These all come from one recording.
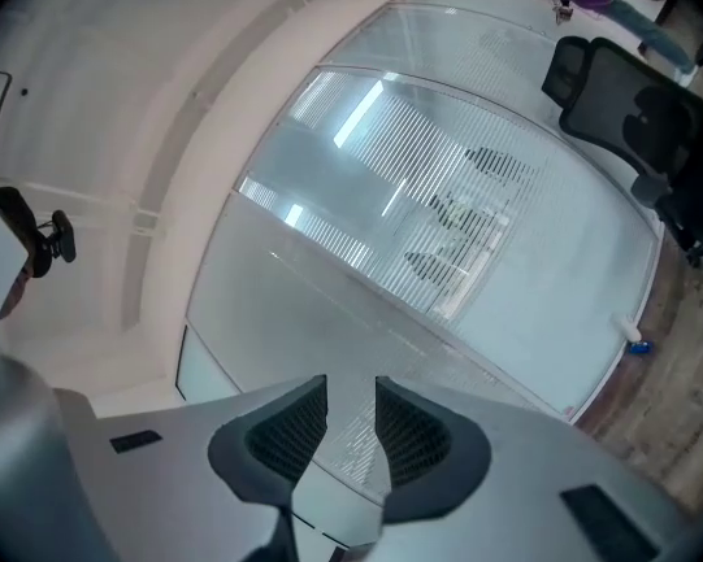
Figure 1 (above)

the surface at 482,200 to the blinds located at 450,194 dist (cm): 12.9
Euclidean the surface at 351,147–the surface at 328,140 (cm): 15.1
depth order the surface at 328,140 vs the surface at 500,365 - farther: surface at 328,140
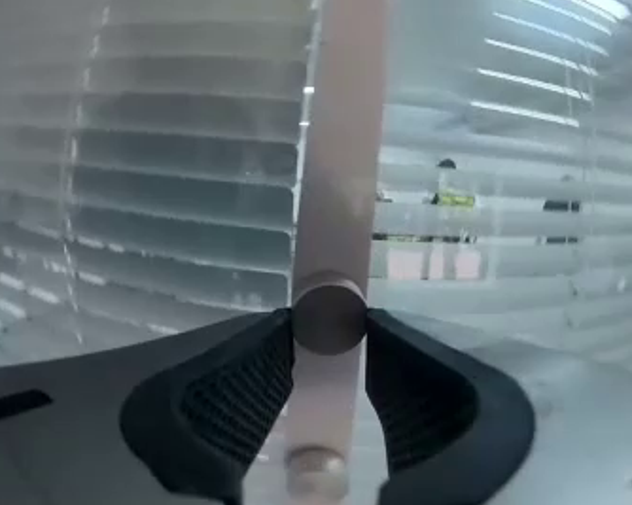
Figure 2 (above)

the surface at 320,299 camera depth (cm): 10.7
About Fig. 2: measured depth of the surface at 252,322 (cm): 9.6
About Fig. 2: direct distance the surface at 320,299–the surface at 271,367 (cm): 2.9
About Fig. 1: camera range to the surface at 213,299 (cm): 116.2
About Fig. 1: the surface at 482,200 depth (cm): 64.3
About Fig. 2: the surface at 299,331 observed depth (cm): 11.0
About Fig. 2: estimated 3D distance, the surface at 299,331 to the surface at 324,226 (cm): 4.1
